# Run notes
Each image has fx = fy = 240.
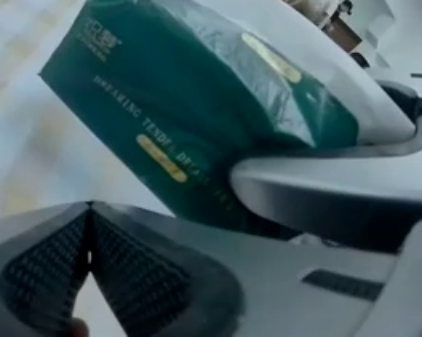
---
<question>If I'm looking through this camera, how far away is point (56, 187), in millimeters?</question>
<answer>approximately 166 millimeters</answer>
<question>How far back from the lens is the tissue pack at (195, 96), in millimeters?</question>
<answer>approximately 120 millimeters</answer>
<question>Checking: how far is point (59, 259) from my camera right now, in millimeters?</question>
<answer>approximately 64 millimeters</answer>
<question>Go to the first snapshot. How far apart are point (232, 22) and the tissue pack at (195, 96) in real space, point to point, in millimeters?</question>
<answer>approximately 44 millimeters</answer>
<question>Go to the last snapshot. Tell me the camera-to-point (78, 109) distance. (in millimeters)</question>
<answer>approximately 114 millimeters</answer>
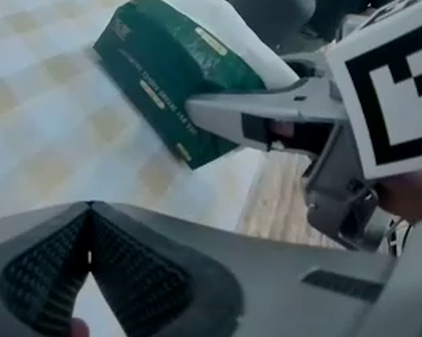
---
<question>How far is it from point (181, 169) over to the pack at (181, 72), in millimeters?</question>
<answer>approximately 98 millimeters</answer>
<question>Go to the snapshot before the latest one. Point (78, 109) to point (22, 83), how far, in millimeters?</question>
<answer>approximately 114 millimeters</answer>
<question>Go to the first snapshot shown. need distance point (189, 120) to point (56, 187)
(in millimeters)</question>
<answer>approximately 120 millimeters</answer>
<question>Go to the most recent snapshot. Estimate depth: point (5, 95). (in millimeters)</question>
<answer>approximately 134 millimeters</answer>
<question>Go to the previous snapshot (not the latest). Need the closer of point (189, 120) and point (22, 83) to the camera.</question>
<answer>point (189, 120)</answer>
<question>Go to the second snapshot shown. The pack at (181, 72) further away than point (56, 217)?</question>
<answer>yes</answer>
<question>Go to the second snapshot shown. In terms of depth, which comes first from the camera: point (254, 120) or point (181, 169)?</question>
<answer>point (254, 120)</answer>
